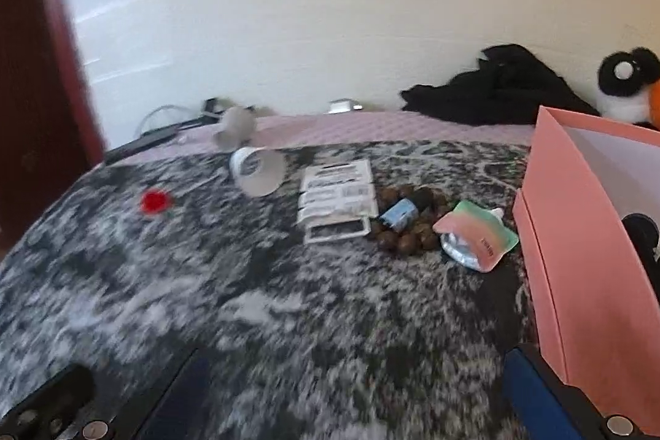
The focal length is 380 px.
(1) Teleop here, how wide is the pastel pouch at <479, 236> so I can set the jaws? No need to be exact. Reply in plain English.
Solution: It measures about 67 mm.
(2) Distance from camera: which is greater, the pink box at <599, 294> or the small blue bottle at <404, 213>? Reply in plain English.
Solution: The small blue bottle, I'd say.
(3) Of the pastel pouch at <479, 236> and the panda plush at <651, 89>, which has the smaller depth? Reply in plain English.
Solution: Closer: the pastel pouch
